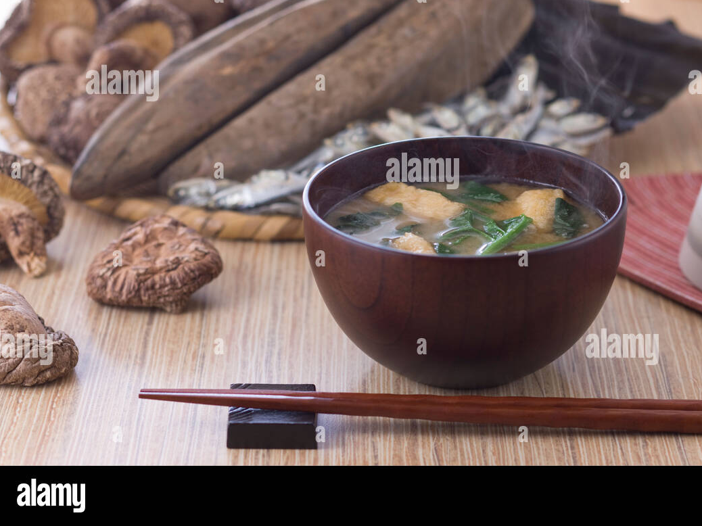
distance from camera to the black chopstick rest @ <270, 424> (centimetres) ... 55.5
the wooden chopstick @ <481, 406> range from camera (centimetres) ... 55.8
depth of the mushroom cap @ <153, 265> (centimetres) ... 64.4
